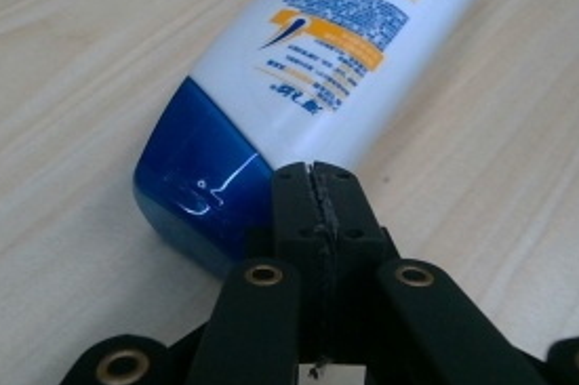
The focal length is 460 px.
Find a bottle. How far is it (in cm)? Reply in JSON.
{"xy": [287, 99], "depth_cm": 12.2}
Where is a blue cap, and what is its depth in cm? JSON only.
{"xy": [203, 175], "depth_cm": 11.6}
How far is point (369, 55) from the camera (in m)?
0.13
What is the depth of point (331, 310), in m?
0.08
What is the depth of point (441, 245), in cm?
14.4
